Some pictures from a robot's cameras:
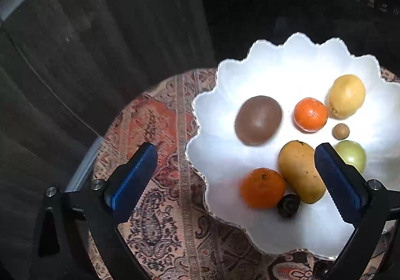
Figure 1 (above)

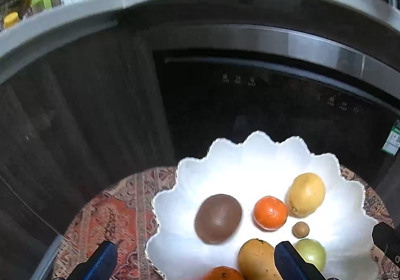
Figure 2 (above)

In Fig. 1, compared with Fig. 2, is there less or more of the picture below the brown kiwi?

more

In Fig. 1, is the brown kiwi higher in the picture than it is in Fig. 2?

yes

